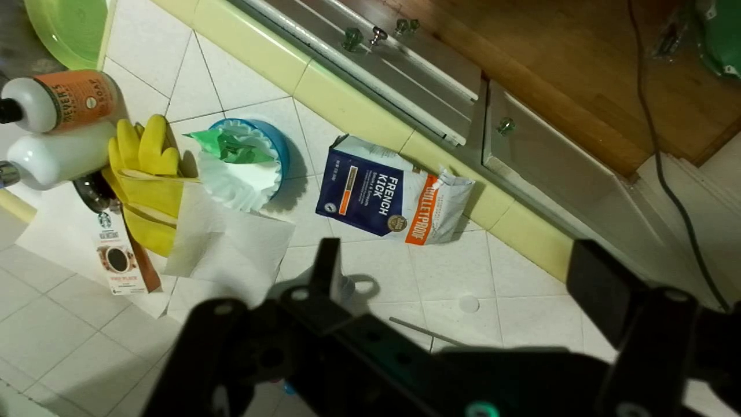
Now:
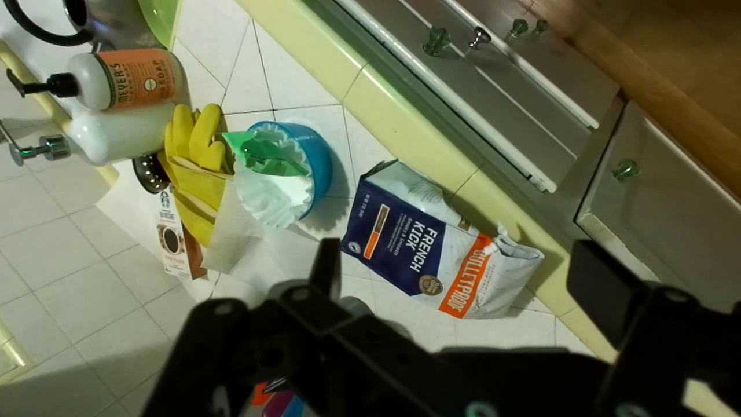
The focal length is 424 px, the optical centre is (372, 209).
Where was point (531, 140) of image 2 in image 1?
[438, 110]
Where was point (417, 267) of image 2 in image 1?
[384, 211]
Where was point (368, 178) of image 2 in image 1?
[335, 148]
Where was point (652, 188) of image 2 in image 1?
[524, 139]
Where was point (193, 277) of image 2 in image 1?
[149, 290]
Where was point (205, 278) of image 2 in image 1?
[159, 291]
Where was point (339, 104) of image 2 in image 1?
[289, 96]
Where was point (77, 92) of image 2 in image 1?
[21, 117]
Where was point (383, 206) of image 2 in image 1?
[352, 167]
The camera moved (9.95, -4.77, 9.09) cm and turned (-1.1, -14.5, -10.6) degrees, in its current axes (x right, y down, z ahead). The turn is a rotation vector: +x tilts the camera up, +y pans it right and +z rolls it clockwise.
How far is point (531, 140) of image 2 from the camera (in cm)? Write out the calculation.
Match in image 1: (438, 110)
Lens distortion: small
With the camera's turn undone = (438, 110) rotated by (1.1, 14.5, 10.6) degrees = (575, 118)
Disparity in x = 575 - 531 = 44 px
Pixels from centre = 575 - 372 = 203 px
Depth = (focal length · move right - pixels from centre · move ahead) / disparity = (424 · 9.95 - 203 · 9.09) / 44 = (4218.8 - 1845.27) / 44 = 2373.53 / 44 = 53.9 cm
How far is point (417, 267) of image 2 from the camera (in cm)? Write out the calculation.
Match in image 1: (384, 211)
Lens distortion: small
With the camera's turn undone = (384, 211) rotated by (1.1, 14.5, 10.6) degrees = (494, 215)
Disparity in x = 494 - 417 = 77 px
Pixels from centre = 494 - 372 = 122 px
Depth = (focal length · move right - pixels from centre · move ahead) / disparity = (424 · 9.95 - 122 · 9.09) / 77 = (4218.8 - 1108.98) / 77 = 3109.82 / 77 = 40.4 cm
